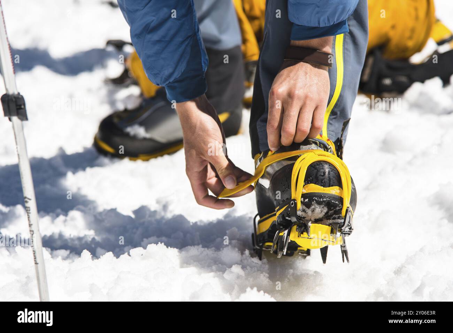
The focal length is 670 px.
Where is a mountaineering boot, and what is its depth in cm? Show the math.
Location: (150, 129)
Opposite edges: (94, 139), (241, 116)
Apparent size = √((241 − 94)² + (139 − 116)²) = 149 px
True size ≈ 29.0 cm
Depth = focal length × true size ÷ apparent size = 670 × 29.0 ÷ 149 = 130.4 cm
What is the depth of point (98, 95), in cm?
154.2
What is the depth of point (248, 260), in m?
0.92
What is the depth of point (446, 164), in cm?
113.3
